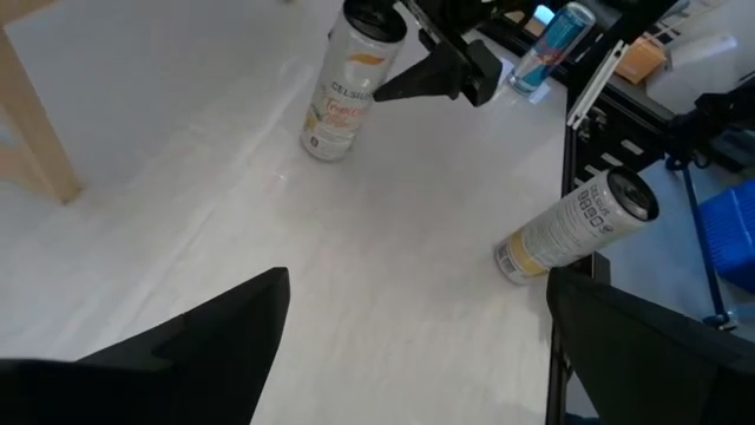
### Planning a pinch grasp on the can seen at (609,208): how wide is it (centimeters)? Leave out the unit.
5.6

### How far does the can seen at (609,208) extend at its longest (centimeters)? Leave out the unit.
16.2

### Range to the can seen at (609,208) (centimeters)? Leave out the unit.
31.1

